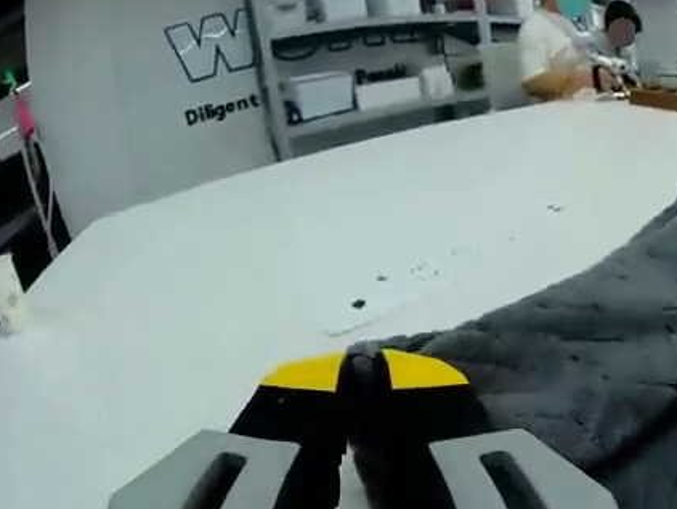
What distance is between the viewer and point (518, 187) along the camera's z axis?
36.2 cm

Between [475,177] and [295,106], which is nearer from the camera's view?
[475,177]

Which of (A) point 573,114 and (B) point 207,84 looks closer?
(A) point 573,114

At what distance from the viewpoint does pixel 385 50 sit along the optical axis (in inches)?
88.70

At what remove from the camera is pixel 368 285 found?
264mm

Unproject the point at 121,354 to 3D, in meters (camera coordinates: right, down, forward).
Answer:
(-0.178, 0.088, 0.231)

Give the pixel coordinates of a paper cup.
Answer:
(2, 293)

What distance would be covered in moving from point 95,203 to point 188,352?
88.24 inches

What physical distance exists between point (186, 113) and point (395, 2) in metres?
1.53

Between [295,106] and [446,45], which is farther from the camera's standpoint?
[446,45]

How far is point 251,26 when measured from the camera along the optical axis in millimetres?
1897

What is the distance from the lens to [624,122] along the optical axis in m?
0.55

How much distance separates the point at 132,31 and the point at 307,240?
230.4 cm

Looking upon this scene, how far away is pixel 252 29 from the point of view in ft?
6.25

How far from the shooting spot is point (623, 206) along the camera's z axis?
0.857ft

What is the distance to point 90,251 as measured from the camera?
475mm

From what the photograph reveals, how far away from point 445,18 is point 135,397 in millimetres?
2328

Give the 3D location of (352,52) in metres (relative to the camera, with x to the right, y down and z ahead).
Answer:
(0.084, -1.476, 2.190)
